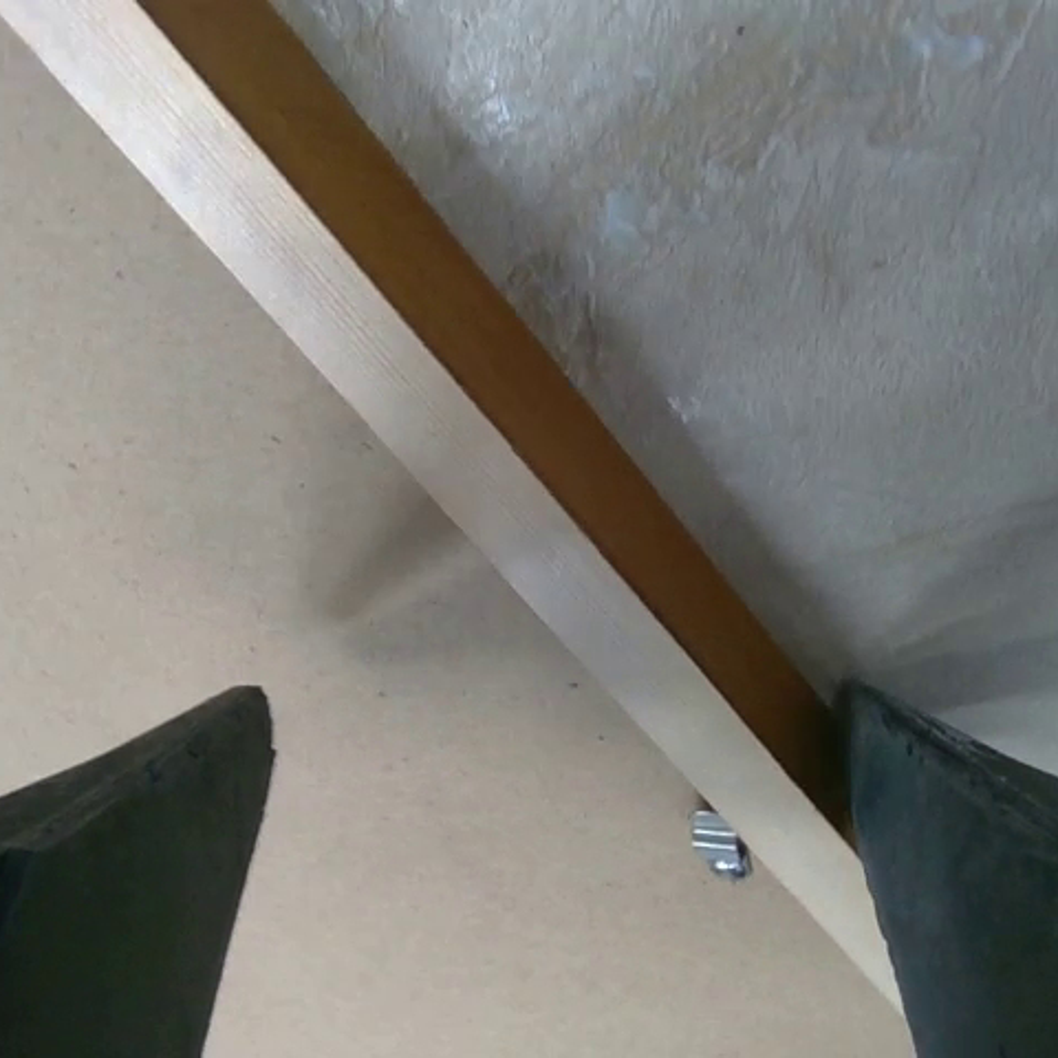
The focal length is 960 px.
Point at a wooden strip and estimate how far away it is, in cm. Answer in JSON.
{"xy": [203, 89], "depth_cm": 10.3}
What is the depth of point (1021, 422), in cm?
11.4
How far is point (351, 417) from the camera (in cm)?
14.1
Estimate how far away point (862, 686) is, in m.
0.142
